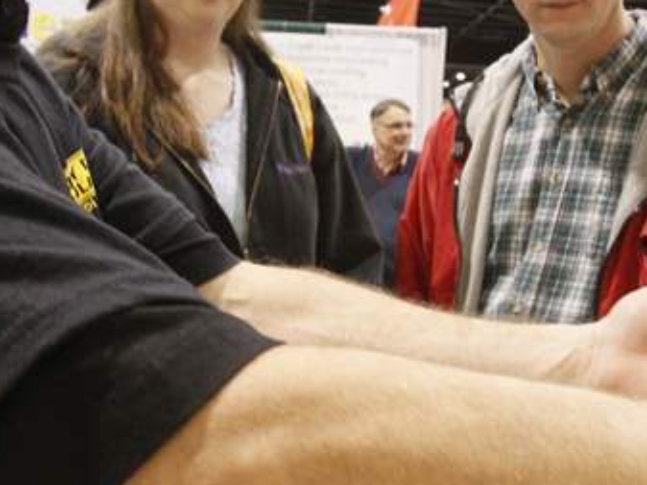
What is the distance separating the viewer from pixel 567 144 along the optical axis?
82.0 inches

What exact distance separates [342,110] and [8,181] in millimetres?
4082

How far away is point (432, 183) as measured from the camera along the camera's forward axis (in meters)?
2.31

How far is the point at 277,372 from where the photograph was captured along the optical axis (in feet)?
2.20

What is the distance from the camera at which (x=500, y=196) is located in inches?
84.7

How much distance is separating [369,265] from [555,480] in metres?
1.78

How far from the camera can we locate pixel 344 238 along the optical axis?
246 centimetres

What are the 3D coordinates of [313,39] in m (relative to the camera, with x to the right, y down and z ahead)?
(-0.04, -0.93, 4.74)

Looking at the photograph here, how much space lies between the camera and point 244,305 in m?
1.35

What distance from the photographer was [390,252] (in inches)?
141

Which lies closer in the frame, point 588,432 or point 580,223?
point 588,432

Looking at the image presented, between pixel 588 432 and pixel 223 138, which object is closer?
pixel 588 432

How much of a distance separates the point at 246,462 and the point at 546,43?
1.64 metres

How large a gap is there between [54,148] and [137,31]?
1270mm

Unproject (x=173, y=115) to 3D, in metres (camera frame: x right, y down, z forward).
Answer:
(-0.32, -0.27, 2.22)

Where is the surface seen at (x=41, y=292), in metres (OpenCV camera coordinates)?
(-0.17, 0.03, 0.64)

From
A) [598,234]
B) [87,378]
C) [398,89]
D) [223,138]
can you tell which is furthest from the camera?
[398,89]

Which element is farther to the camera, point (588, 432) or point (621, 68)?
point (621, 68)

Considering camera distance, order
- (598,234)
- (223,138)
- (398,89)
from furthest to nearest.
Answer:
1. (398,89)
2. (223,138)
3. (598,234)

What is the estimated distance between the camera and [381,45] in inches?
184

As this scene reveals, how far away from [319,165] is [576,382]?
1298mm

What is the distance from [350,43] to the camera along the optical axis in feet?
15.4

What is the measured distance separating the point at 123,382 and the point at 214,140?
1.75 m
